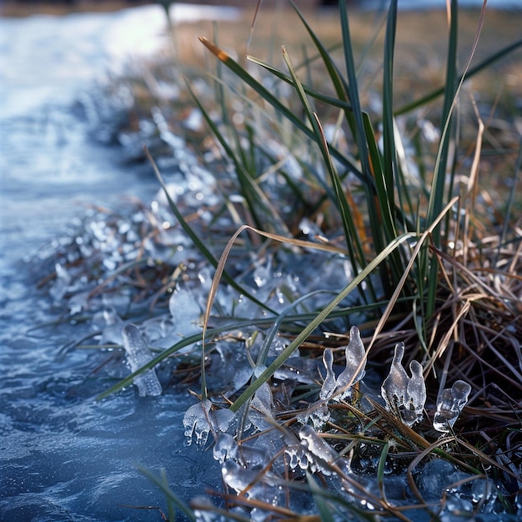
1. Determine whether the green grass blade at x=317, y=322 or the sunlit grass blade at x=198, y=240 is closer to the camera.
the green grass blade
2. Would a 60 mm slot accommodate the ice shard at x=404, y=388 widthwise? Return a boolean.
true
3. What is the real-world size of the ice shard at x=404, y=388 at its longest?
roughly 5 cm
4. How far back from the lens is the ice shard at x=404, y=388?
roughly 58 cm
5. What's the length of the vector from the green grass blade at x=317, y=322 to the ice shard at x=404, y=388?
roughly 6 cm
